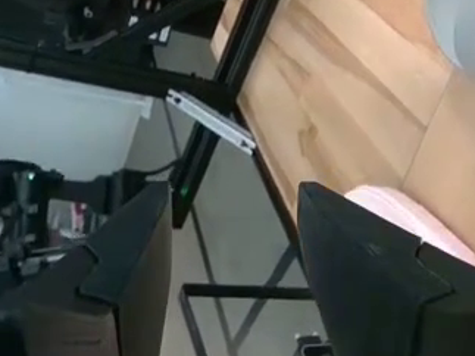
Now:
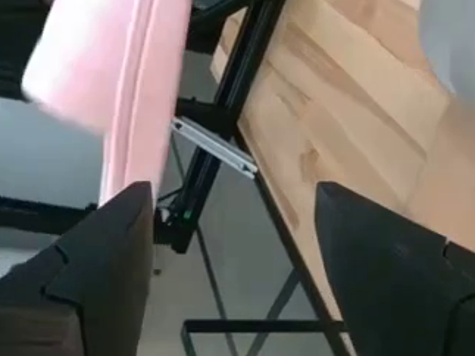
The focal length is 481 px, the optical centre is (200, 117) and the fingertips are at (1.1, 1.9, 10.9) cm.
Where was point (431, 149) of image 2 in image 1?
[431, 123]
